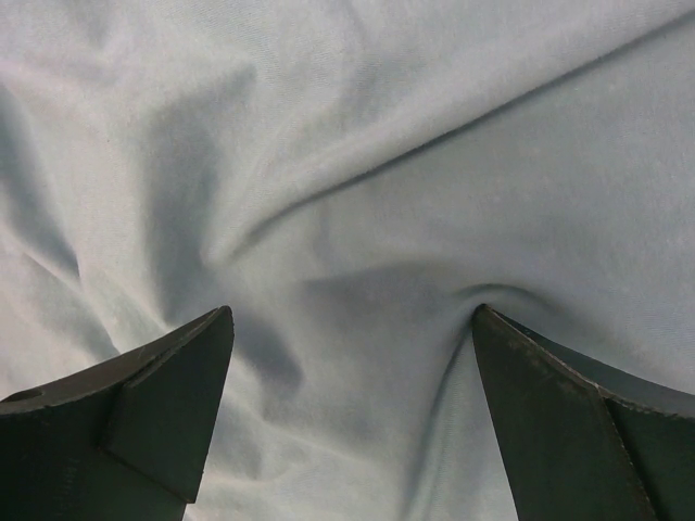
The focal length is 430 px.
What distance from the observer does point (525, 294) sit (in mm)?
145

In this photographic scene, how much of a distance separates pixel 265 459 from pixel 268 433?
0.014m

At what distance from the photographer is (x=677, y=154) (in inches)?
4.91

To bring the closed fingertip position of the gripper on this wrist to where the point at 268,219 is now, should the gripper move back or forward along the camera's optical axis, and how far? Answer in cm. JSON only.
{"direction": "forward", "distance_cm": 2.0}

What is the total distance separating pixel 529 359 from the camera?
0.102 meters

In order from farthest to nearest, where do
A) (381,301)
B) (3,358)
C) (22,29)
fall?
(3,358) > (22,29) > (381,301)

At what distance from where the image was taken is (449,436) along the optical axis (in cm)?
16.4

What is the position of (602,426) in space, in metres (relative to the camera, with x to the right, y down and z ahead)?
(0.042, 0.027, 0.072)

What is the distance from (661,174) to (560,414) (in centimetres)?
8.6

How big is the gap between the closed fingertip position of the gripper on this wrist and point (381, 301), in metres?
0.017

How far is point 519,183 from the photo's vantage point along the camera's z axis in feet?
0.457

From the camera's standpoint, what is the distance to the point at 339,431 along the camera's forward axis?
0.587 feet

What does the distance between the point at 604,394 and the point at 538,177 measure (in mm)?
82

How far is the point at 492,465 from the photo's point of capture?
0.529 feet

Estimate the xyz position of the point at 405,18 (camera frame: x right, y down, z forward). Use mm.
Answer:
(16, -82, 140)

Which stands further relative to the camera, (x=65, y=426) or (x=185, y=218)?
(x=185, y=218)

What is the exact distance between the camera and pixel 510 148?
13.8 cm

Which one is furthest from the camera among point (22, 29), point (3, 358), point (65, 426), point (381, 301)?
point (3, 358)

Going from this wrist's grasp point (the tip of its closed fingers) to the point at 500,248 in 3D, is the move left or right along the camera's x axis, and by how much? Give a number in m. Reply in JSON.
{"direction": "right", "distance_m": 0.050}

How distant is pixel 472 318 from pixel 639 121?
0.262 feet

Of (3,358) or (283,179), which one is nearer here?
(283,179)

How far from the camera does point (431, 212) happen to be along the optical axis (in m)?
0.150

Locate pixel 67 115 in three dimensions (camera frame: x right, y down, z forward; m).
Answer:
(-0.130, -0.068, 0.190)

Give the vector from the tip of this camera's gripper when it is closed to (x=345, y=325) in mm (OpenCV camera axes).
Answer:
(-3, 5, 19)

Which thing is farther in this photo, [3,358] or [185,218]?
[3,358]

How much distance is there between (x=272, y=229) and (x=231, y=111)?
0.158ft

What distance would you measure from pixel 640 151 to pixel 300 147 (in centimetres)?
11.2
